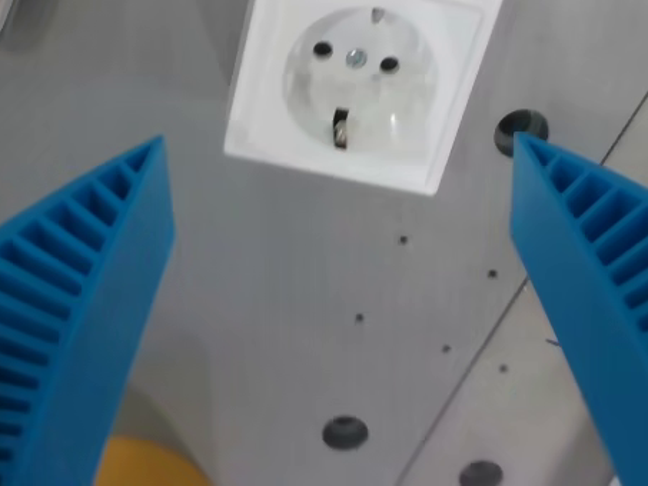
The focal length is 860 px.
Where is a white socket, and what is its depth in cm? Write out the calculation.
Pixel: (372, 15)
Endpoints: (247, 23), (475, 74)
Size in pixels = √((475 − 247)² + (74 − 23)²) = 234 px
Physical size ≈ 6.0 cm
Distance = focal length × physical size ÷ size in pixels = 860 × 6.0 ÷ 234 = 22.1 cm
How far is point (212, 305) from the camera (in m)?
0.311
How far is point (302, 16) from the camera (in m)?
0.215
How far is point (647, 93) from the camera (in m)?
0.284
